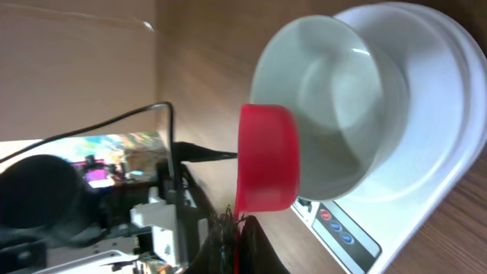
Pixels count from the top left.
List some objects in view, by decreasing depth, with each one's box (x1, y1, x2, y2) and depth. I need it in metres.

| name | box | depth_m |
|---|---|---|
| cardboard box | [0, 0, 157, 142] | 0.790 |
| white cup | [250, 16, 408, 200] | 0.182 |
| white kitchen scale | [291, 2, 487, 274] | 0.134 |

